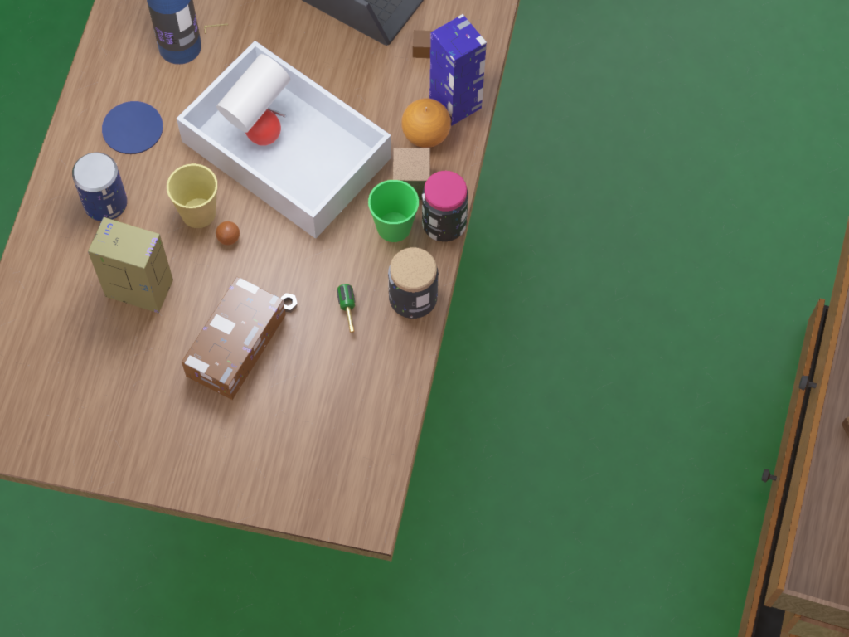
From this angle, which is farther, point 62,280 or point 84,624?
point 84,624

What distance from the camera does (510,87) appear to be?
12.582 feet

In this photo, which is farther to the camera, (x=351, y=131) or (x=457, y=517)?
(x=457, y=517)

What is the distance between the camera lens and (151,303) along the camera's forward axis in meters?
2.64

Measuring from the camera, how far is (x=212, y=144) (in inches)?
107.00

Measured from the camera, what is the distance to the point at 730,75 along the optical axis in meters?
3.85

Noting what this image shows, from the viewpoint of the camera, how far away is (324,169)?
2782mm

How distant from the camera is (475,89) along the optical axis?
276.7cm

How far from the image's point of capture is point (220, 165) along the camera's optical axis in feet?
9.09

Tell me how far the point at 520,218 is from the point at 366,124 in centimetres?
100.3

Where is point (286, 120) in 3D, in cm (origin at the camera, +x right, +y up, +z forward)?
(-23.9, 34.2, 282.2)

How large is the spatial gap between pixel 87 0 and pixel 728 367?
1.75 metres

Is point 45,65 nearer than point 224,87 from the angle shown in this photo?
No

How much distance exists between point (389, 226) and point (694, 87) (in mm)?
1427

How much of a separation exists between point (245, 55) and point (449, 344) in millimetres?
985

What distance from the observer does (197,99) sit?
275.5 cm

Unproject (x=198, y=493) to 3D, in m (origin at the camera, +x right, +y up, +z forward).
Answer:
(-0.352, -0.272, 2.541)
